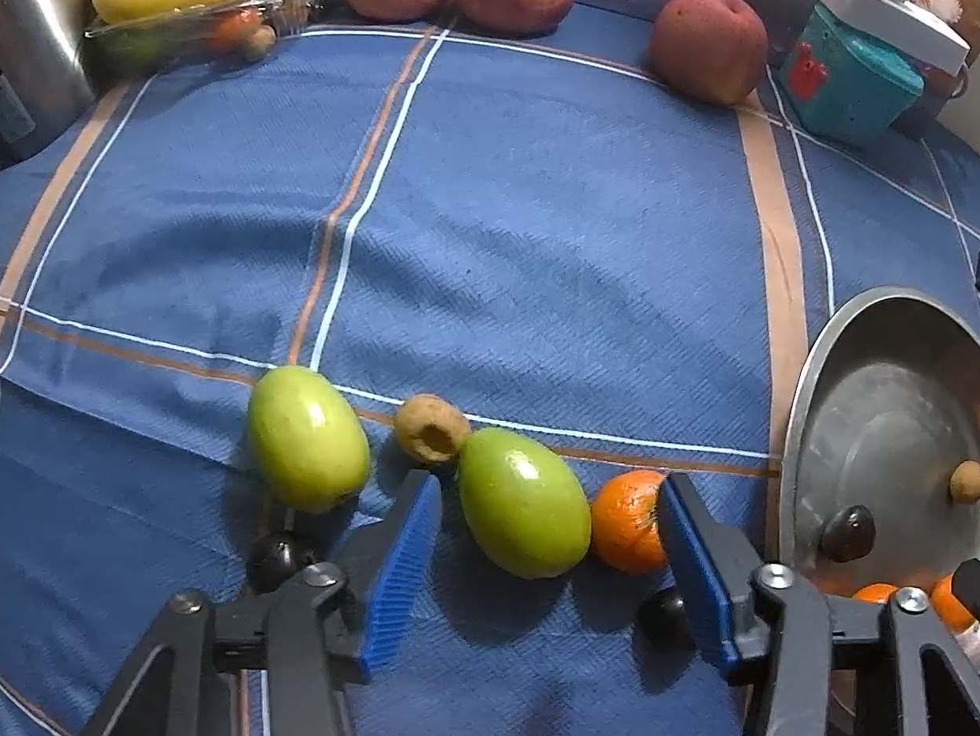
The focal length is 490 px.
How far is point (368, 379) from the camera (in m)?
0.172
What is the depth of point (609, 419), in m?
0.181
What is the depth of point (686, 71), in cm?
24.1
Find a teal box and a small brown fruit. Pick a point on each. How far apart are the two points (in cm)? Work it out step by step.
Teal box: at (848, 84), depth ≈ 23.3 cm
Small brown fruit: at (432, 429), depth ≈ 15.1 cm
Offset across the image ≈ 30.7 cm
Depth offset = 23.3 - 15.1 = 8.2 cm
Total distance = √(offset across the image² + depth offset²) = √(30.7² + 8.2²) = 31.8 cm
